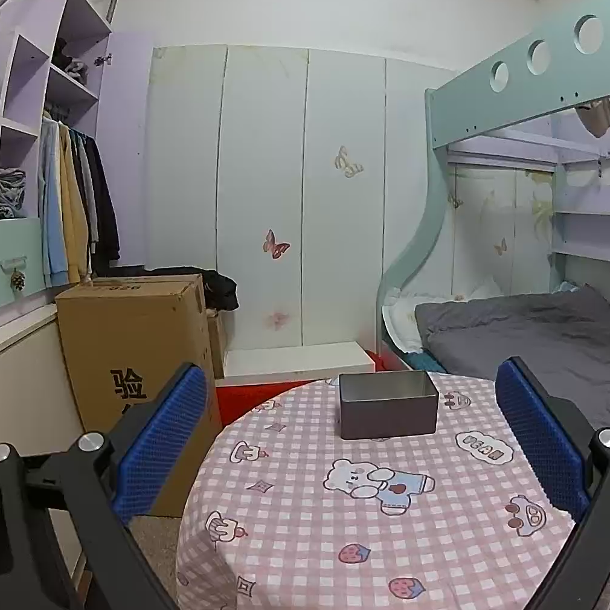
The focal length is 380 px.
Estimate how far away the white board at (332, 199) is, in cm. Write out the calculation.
Actual span ~ 37.4 cm
Edges: (303, 199), (381, 201)
Span in the image = sqrt((381 - 303)**2 + (201 - 199)**2) = 78 px
Distance from the camera = focal length * actual span / span in the image = 380 * 37.4 / 78 = 182.2 cm
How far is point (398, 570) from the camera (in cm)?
25.4
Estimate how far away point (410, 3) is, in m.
1.740
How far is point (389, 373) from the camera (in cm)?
58.1
